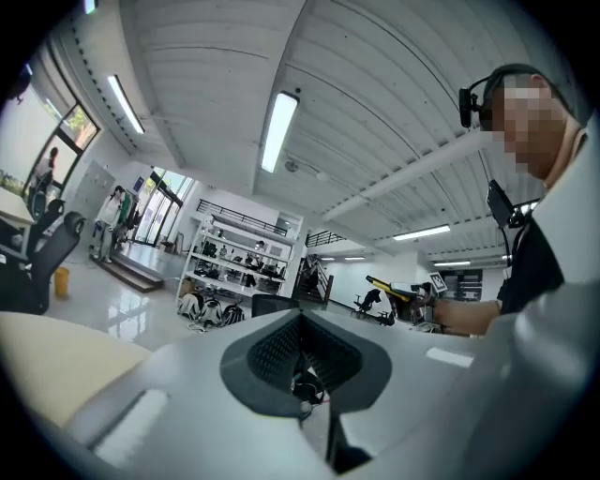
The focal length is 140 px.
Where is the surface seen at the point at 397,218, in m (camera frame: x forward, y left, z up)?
(2.715, -2.178, 0.454)

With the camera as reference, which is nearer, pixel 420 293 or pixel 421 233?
pixel 420 293

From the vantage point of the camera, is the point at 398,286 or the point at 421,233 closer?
the point at 398,286

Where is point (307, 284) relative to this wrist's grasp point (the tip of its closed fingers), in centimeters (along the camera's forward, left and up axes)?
(563.4, -34.9, -182.8)

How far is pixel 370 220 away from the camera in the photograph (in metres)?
3.198

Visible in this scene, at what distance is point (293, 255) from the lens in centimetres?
324.8

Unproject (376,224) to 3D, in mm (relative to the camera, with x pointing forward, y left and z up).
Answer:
(3267, -1947, 377)

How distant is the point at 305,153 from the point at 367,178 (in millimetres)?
1034

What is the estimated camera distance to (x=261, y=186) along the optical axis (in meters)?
3.110

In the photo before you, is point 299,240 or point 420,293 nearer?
point 420,293

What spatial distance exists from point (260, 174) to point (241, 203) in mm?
6089

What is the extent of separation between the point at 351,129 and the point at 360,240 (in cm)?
332.0

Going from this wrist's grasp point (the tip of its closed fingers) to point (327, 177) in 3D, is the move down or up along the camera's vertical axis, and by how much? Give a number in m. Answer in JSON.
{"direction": "up", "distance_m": 0.929}

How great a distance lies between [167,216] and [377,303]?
31.478ft

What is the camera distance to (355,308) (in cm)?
508.4

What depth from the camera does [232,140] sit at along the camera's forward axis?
1841 mm

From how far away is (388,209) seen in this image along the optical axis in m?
2.536

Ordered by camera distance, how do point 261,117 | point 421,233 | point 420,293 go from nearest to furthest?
point 420,293, point 261,117, point 421,233

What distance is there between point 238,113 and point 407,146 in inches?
83.27

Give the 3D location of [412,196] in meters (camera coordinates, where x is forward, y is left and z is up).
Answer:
(1.962, -1.917, 0.731)

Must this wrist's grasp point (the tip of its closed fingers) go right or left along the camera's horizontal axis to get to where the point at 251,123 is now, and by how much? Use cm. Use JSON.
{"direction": "left", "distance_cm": 62.5}

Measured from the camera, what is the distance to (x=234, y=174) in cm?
278.8

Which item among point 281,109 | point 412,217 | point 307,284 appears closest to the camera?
point 281,109

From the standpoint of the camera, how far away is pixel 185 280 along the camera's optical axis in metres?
2.019

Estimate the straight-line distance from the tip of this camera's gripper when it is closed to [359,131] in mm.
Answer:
1903

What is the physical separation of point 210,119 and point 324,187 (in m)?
2.190

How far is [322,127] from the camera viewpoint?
1418 mm
